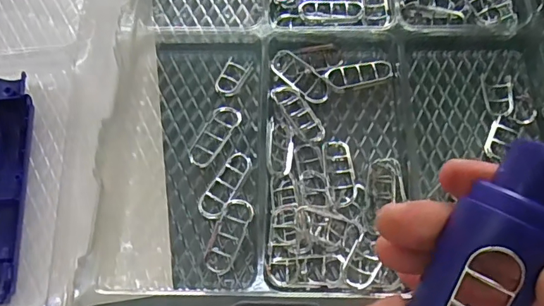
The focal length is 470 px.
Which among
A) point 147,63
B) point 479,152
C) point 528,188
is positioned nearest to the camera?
point 528,188

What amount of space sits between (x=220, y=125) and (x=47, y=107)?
0.141m

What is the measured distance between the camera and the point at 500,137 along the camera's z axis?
0.350 m

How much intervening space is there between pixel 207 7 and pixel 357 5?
5.07 inches

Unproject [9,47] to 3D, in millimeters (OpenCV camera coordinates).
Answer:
(-221, -89, 399)

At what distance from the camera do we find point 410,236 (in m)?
0.183

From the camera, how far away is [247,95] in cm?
37.6

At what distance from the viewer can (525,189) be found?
0.171 m

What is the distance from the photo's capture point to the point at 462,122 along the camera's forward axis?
0.361m

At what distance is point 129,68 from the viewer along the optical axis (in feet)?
1.247

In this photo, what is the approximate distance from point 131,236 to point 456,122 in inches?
10.02

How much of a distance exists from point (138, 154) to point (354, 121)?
0.167 metres

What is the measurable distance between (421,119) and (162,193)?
0.203 m

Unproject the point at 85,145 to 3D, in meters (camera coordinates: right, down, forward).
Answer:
(-0.142, -0.006, 0.361)

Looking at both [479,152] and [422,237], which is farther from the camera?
[479,152]

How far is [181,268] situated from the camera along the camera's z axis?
0.325m

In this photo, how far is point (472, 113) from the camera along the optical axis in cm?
36.3

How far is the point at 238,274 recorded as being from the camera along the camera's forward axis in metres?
0.324

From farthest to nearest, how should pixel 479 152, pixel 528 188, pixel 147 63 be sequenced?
1. pixel 147 63
2. pixel 479 152
3. pixel 528 188

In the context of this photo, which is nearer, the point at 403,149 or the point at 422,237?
the point at 422,237

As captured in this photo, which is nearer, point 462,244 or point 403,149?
point 462,244

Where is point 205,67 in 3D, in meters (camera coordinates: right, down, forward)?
(-0.054, -0.069, 0.387)

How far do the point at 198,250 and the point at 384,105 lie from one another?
17.7cm
